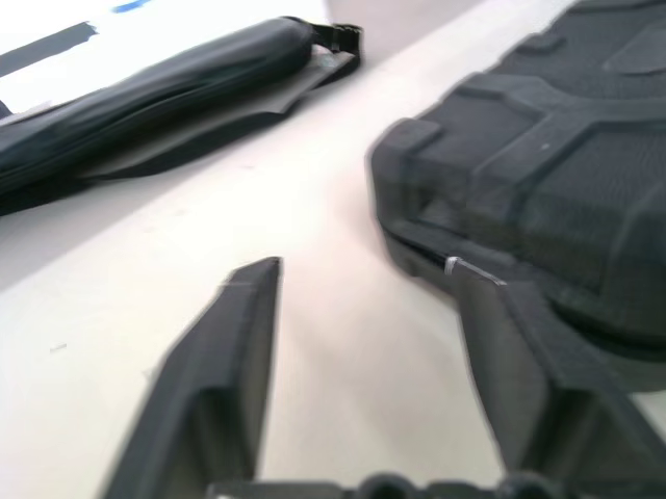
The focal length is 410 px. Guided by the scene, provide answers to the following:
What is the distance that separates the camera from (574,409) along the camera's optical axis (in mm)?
70

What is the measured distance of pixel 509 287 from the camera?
0.280 ft

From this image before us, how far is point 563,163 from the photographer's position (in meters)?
0.126

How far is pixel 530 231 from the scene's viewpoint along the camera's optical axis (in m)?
0.120

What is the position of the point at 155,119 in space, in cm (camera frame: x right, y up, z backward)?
(-14.0, 10.5, -32.3)

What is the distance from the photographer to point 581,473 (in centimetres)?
7.1

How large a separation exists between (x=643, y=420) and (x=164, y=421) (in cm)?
7.4

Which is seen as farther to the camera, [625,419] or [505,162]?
[505,162]

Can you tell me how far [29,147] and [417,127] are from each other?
0.290 m

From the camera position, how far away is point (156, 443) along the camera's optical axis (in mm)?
61

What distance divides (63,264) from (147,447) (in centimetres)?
25.9

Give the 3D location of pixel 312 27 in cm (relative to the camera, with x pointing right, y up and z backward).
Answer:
(-1.8, 20.4, -37.2)

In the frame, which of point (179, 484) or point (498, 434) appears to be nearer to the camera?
point (179, 484)

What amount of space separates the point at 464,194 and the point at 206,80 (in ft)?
0.878

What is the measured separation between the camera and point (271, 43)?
0.348 metres

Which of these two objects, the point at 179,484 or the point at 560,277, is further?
the point at 560,277

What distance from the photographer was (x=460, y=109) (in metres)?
0.171

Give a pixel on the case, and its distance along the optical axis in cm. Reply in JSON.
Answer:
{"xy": [541, 178], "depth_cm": 12.3}
